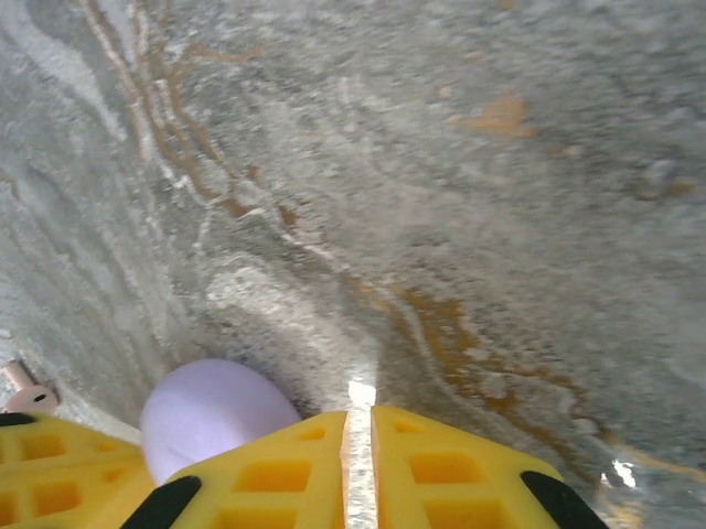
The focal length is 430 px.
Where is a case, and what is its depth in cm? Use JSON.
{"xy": [215, 412], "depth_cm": 9.9}
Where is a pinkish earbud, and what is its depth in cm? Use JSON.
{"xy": [28, 387], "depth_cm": 17.2}
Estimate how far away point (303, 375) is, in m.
0.107
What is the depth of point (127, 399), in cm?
14.8
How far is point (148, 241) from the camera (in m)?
0.120
